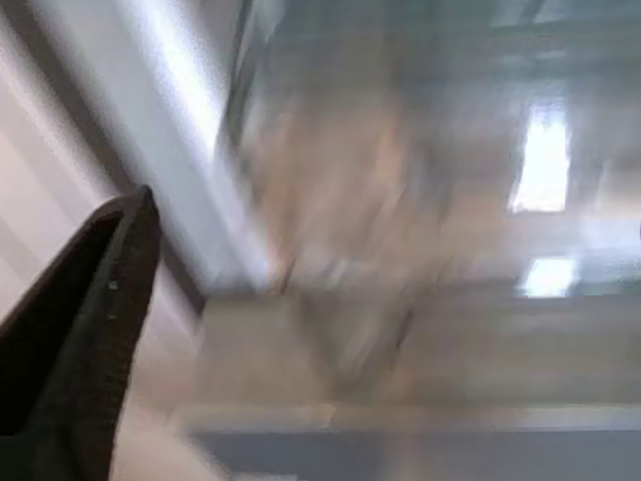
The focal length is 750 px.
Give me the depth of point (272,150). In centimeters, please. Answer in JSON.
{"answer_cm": 30.4}
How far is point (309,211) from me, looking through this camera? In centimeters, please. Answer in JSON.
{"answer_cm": 32.5}
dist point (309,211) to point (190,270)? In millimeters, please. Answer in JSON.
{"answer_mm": 70}
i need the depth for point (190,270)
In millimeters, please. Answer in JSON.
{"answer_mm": 357}
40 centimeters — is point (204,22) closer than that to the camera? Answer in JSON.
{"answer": true}
